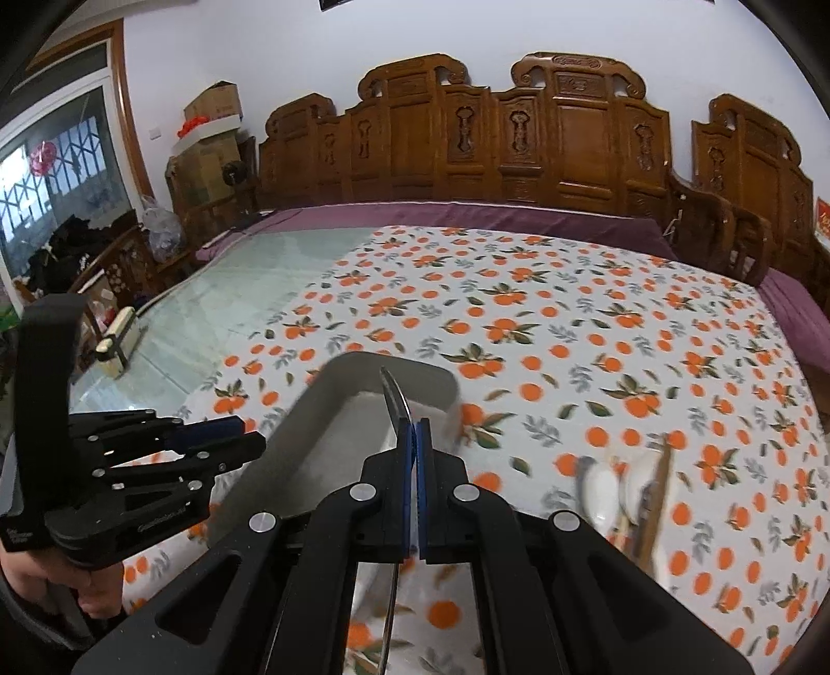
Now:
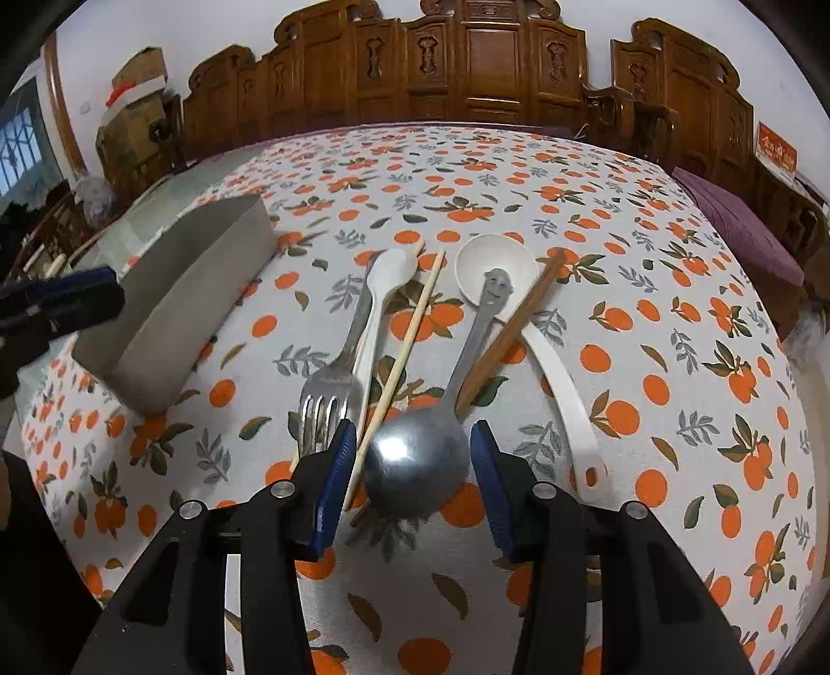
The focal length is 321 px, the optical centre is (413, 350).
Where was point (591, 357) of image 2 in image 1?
[723, 558]
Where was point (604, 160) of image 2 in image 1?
[716, 294]
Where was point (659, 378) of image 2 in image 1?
[757, 562]
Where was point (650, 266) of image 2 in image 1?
[764, 451]
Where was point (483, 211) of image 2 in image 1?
[651, 398]
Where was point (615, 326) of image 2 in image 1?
[740, 525]
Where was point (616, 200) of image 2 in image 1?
[737, 363]
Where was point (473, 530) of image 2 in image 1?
out of view
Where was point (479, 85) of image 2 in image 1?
[571, 169]
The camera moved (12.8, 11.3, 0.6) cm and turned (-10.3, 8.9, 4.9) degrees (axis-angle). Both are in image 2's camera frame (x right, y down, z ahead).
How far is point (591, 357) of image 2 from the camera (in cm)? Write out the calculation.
Match in image 1: (723, 558)
Lens distortion: too large to triangulate
Depth ≈ 16.9 cm
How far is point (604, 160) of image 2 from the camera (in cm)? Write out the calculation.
Match in image 1: (716, 294)
Lens distortion: too large to triangulate
Depth ≈ 39.2 cm
